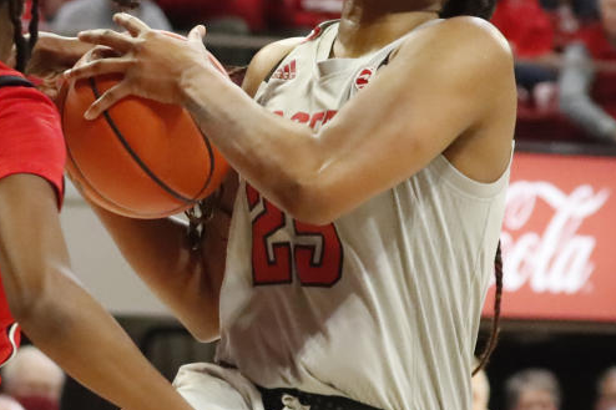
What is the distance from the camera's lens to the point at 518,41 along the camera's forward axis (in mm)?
16493

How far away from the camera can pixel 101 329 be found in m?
4.75

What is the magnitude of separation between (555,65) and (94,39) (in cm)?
967

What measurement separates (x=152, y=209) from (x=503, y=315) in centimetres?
926

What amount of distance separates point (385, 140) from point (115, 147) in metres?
0.62

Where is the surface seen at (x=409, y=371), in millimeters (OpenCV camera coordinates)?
(169, 278, 5643)

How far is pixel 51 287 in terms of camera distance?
4.68 m

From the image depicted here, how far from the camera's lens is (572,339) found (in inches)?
718

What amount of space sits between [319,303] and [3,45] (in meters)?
0.72

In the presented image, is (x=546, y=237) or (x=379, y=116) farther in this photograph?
(x=546, y=237)

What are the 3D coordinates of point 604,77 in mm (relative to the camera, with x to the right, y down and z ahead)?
(1350, -580, 15457)

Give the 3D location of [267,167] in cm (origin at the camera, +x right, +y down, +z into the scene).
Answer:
(-6, -6, 528)

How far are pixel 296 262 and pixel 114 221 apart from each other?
780 millimetres

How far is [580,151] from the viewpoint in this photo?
15.4m

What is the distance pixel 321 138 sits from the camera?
210 inches

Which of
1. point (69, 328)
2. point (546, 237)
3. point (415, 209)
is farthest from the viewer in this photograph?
point (546, 237)

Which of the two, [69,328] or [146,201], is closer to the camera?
[69,328]

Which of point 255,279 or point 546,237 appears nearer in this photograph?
point 255,279

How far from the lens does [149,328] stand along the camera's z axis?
15.5m

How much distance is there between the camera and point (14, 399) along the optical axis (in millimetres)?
13832

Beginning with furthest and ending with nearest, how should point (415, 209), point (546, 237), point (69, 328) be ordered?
1. point (546, 237)
2. point (415, 209)
3. point (69, 328)

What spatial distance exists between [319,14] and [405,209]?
1029cm

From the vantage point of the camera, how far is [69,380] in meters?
16.2
